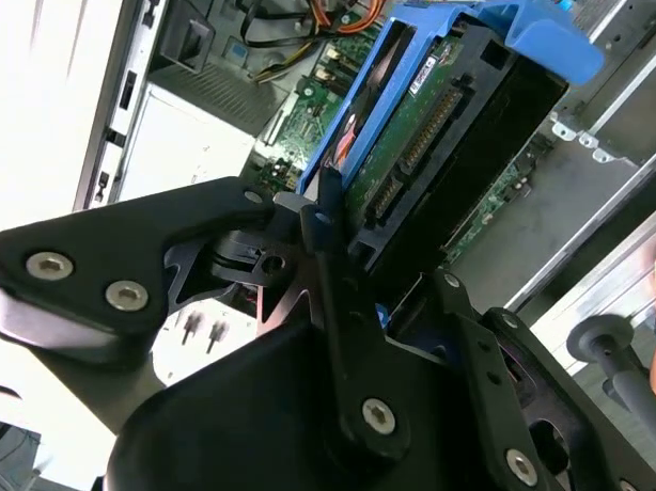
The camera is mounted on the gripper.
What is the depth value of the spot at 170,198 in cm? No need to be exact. 10 cm
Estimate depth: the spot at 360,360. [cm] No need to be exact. 7 cm
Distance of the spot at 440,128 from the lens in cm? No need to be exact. 11 cm
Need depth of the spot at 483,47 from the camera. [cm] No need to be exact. 10 cm
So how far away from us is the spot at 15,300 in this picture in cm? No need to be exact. 6 cm
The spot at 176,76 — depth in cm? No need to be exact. 31 cm
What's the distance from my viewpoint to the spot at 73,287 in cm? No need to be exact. 7 cm
